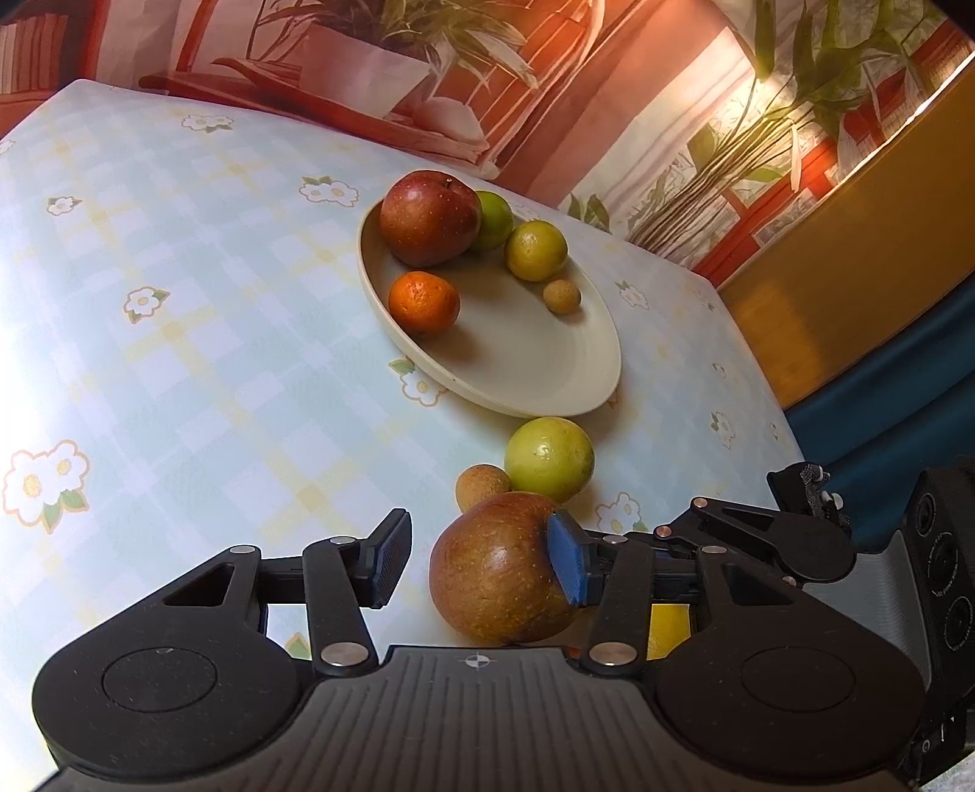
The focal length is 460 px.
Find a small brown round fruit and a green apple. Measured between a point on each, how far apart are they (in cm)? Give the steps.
Small brown round fruit: at (479, 482), depth ≈ 19.4 cm
Green apple: at (549, 457), depth ≈ 20.0 cm
Difference across the image ≈ 3.3 cm
Depth difference = 20.0 − 19.4 = 0.6 cm
Total distance = √(difference across the image² + depth difference²) = √(3.3² + 0.6²) = 3.4 cm
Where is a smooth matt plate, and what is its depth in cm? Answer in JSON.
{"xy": [509, 356], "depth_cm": 26.8}
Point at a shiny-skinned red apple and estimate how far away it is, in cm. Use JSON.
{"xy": [495, 586], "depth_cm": 12.9}
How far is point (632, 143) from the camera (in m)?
0.467
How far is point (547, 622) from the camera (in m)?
0.130
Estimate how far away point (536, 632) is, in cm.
13.0
